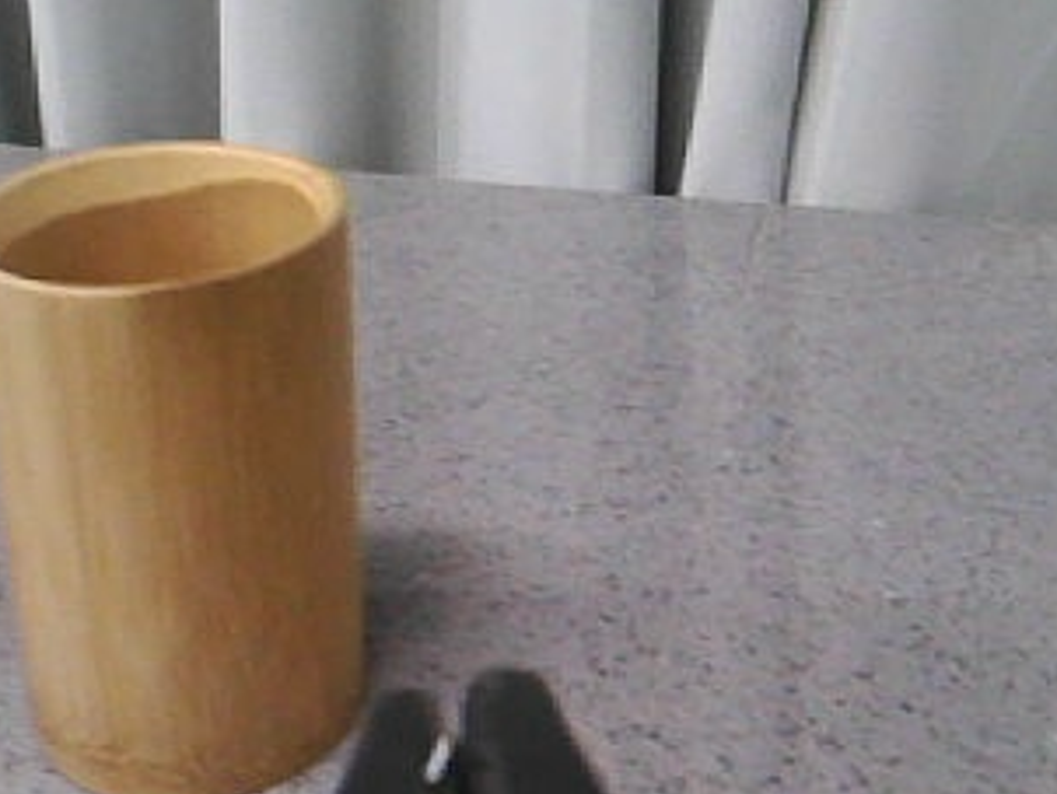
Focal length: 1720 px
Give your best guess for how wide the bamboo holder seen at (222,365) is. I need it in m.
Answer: 0.074m
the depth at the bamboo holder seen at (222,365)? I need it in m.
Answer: 0.333m
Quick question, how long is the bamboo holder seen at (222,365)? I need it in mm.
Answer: 145mm
